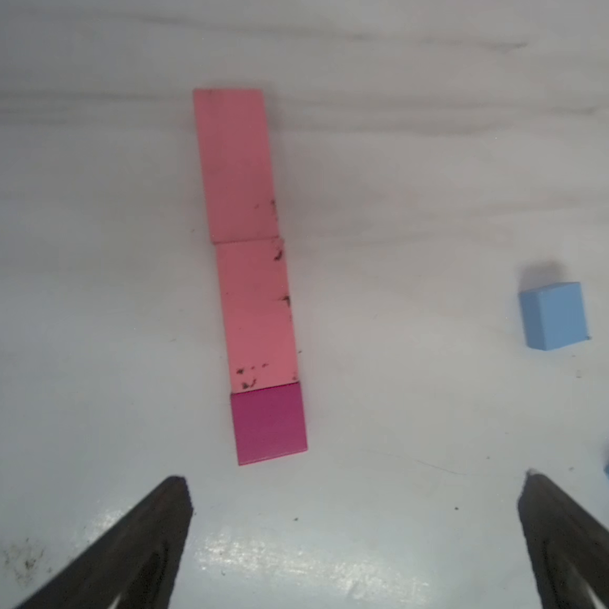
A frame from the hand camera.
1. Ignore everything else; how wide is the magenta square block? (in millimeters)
30
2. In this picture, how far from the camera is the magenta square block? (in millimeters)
153
